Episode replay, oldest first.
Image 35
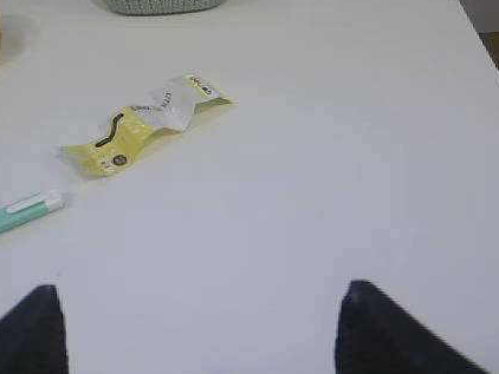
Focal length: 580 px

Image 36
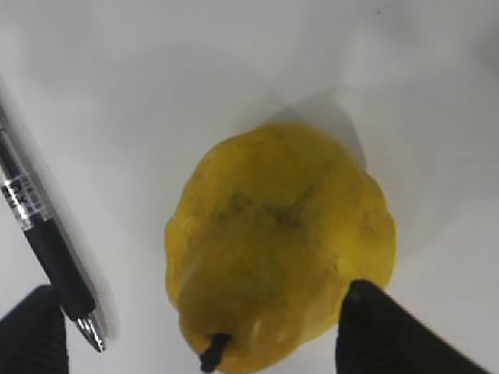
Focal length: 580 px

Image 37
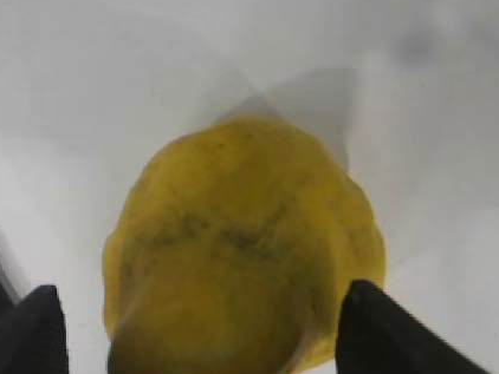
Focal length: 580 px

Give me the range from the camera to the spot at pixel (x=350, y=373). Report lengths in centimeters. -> About 11.3 centimeters from the camera.
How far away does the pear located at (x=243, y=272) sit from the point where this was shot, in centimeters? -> Roughly 11.4 centimeters.
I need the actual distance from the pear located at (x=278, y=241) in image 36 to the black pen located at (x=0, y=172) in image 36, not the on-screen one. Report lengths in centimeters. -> ~11.6 centimeters
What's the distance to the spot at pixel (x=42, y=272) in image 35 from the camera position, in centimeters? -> 36.7 centimeters, roughly.
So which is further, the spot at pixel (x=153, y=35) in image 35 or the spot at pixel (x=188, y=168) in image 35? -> The spot at pixel (x=153, y=35) in image 35, I'd say.
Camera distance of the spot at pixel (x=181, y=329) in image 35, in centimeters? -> About 34.8 centimeters.
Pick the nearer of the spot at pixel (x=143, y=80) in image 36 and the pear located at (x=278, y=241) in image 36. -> Going with the pear located at (x=278, y=241) in image 36.
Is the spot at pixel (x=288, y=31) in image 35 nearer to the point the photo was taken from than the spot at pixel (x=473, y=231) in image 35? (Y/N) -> N
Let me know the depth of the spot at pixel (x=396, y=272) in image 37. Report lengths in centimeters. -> Looks like 18.7 centimeters.
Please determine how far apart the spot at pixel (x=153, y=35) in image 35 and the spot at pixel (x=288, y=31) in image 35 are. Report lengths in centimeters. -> ~12.3 centimeters
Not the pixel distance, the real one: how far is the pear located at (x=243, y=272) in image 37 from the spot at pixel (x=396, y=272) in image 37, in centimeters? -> 8.8 centimeters
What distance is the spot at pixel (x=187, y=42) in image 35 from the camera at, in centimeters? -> The spot at pixel (x=187, y=42) in image 35 sits about 51.3 centimeters away.
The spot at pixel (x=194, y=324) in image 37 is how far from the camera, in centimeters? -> Approximately 10.4 centimeters.
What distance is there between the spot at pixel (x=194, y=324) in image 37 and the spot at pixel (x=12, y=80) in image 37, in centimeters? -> Approximately 10.6 centimeters.
